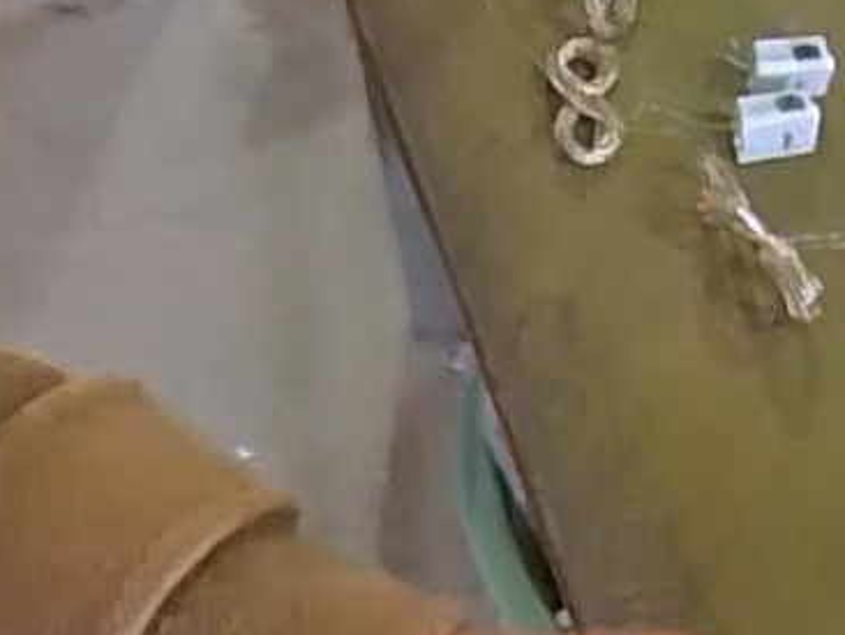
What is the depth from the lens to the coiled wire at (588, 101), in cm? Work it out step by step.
Opposite edges: (580, 33), (586, 169)
True size across the line of sight: about 4.5 cm
Apparent size = sqrt((586 - 580)^2 + (169 - 33)^2) = 136 px
Focal length: about 1360 px
Distance from the camera = focal length * true size / apparent size = 1360 * 4.5 / 136 = 45.0 cm
